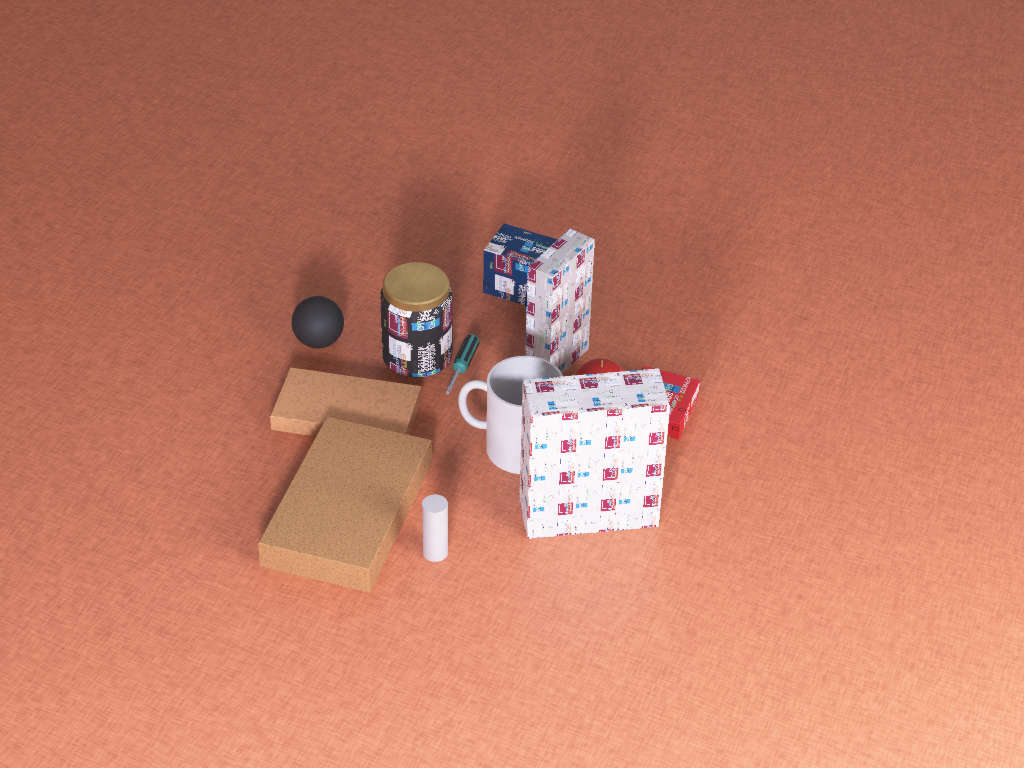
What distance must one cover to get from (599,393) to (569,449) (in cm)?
7.2

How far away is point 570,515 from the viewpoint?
2.41m

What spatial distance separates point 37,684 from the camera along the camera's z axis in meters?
2.25

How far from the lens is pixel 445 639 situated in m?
2.31

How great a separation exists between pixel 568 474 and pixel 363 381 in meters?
0.35

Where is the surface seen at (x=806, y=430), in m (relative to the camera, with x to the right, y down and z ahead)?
(0.363, 0.057, 2.571)

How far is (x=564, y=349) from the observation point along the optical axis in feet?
8.57

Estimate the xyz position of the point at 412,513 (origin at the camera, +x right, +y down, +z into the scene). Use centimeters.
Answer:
(-11.7, 15.2, 245.3)

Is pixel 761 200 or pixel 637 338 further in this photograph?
pixel 761 200

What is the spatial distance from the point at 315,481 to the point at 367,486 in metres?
0.06

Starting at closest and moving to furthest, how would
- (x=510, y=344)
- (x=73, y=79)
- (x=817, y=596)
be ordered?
(x=817, y=596) < (x=510, y=344) < (x=73, y=79)

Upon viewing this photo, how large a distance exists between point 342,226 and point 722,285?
52.5cm

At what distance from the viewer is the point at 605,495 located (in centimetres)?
239.6

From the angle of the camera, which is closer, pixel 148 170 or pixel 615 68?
pixel 148 170

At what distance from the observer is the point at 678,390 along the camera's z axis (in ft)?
8.46

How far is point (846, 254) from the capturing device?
282.9cm

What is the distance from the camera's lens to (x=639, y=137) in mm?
3021
